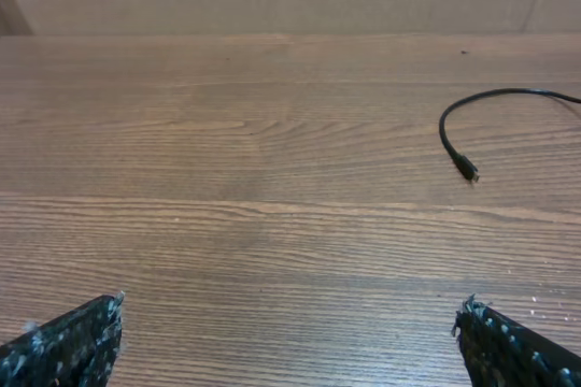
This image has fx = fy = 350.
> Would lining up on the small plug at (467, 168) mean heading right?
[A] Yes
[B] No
[A]
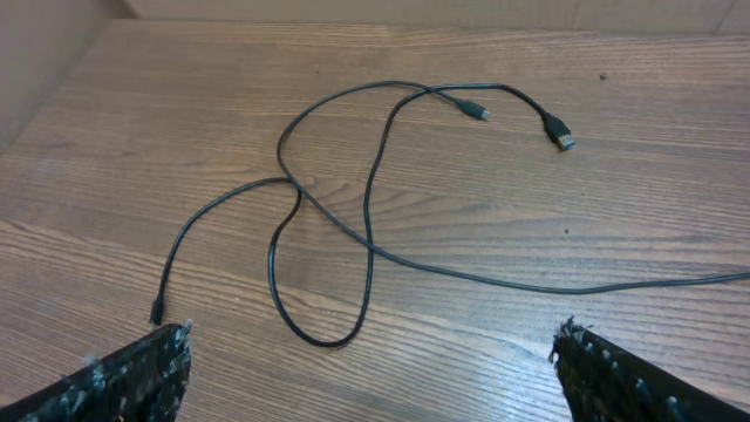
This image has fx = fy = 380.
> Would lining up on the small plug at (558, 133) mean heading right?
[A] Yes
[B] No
[A]
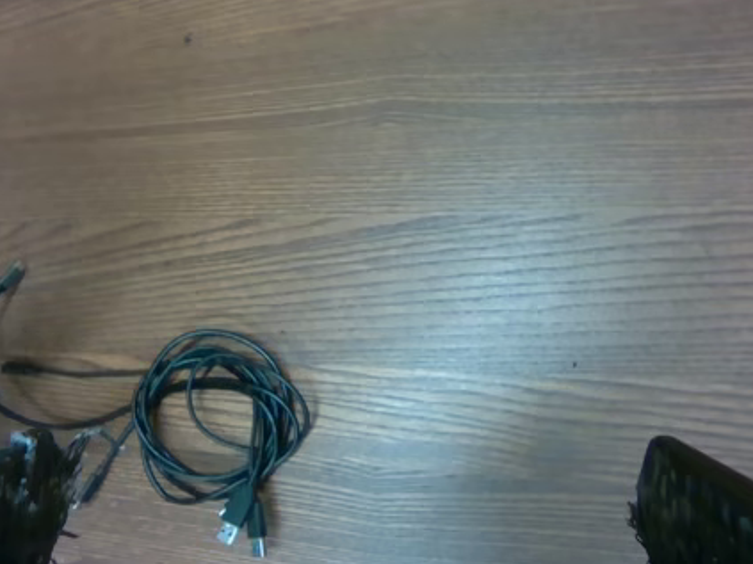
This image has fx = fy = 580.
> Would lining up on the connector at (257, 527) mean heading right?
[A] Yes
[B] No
[B]
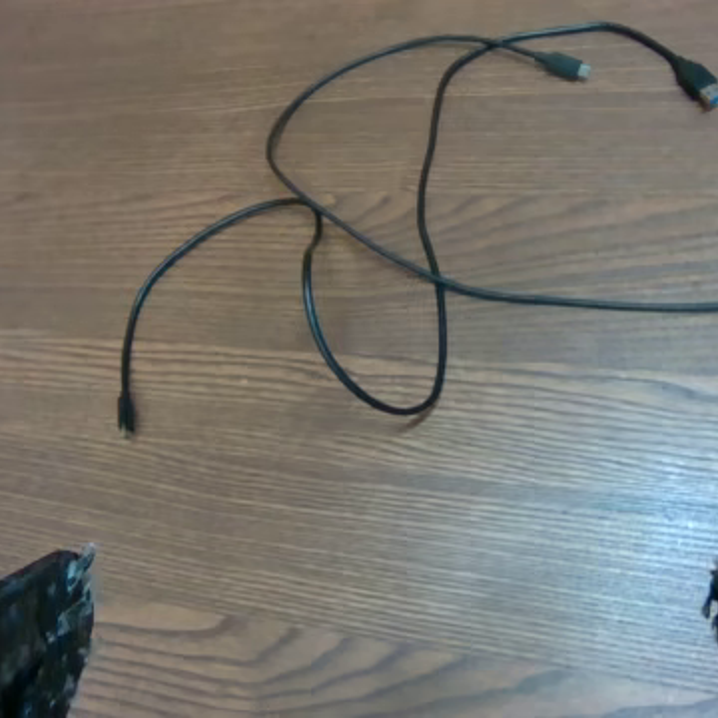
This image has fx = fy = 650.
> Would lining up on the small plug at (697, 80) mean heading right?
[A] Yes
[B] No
[A]
